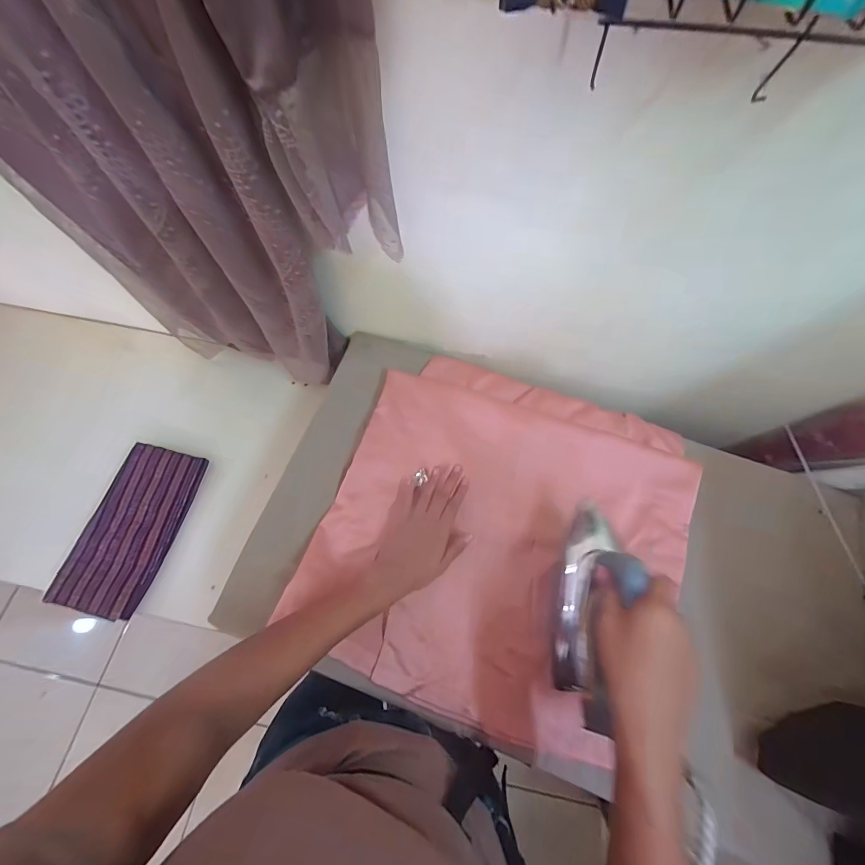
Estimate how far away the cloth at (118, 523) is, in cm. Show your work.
Edges: (182, 453), (85, 614)
Actual span ~ 31.9 cm
Span in pixels = sqrt((182 - 85)**2 + (614 - 453)**2) = 188 px
Focal length ~ 380 px
Depth = focal length * actual span / span in pixels = 380 * 31.9 / 188 = 64.5 cm
